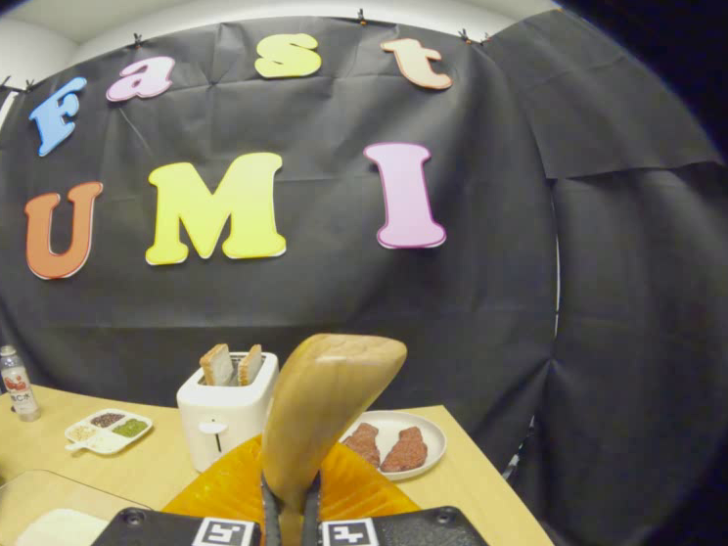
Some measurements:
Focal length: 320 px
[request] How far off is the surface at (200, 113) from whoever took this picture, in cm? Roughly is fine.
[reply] Approx. 69 cm.
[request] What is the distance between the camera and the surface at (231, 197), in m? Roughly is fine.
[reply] Approx. 0.69 m.
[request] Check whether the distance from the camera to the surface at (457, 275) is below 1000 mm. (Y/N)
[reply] Y.
